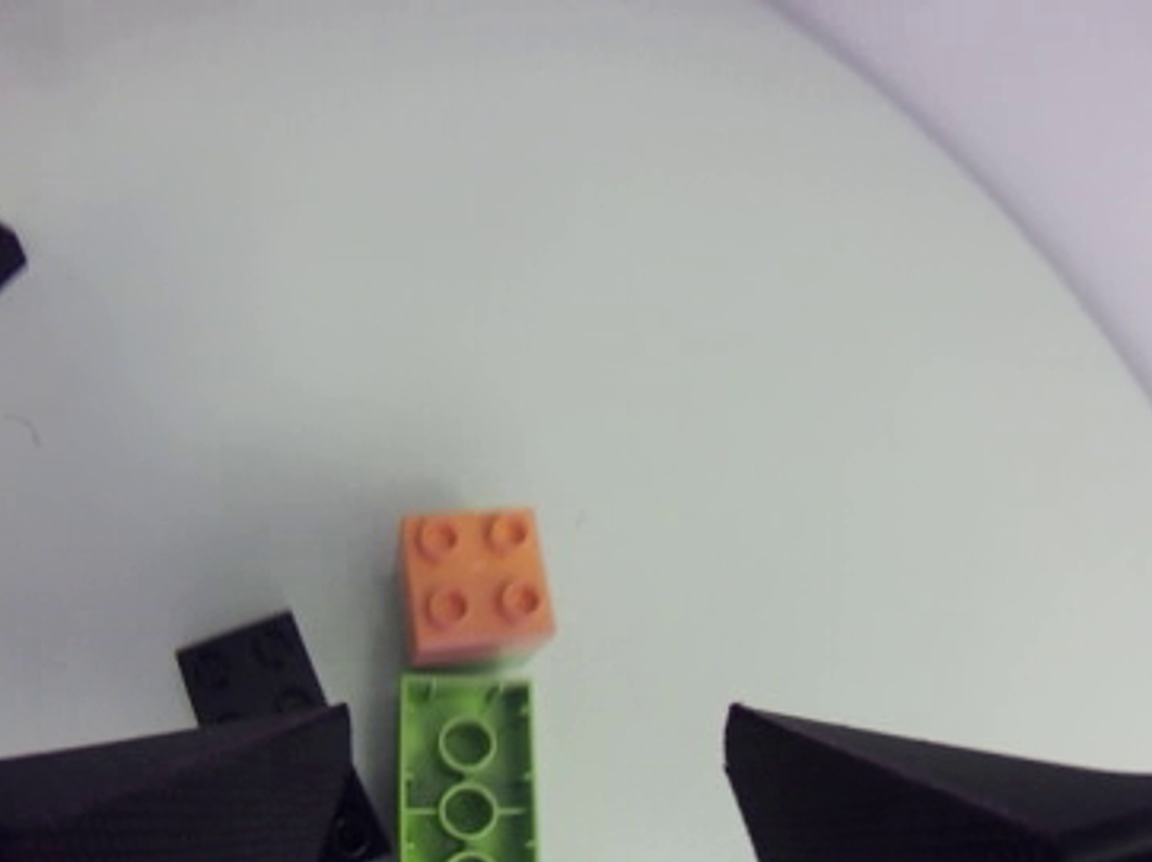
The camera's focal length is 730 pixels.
How wide is the square orange brick at 475,583, for grasping purposes?
Options: 0.032 metres | 0.008 metres | 0.066 metres | 0.016 metres
-> 0.032 metres
How far do you reckon the lime brick at 466,803 is from the black brick at 265,675?
Options: 0.026 metres | 0.055 metres
-> 0.055 metres
Tell me the distance from the viewpoint to the lime brick at 466,803.
Options: 0.158 metres | 0.061 metres | 0.038 metres | 0.098 metres
-> 0.158 metres
